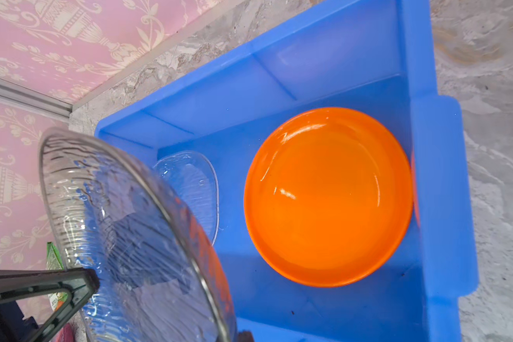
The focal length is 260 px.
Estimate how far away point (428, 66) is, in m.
0.132
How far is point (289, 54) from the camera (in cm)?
20.0
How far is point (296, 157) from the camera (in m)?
0.259
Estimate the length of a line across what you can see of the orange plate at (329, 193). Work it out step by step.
True size ≈ 14.6 cm
Edge pixels: (328, 108), (328, 286)
Apparent size = 286 − 108 = 178 px
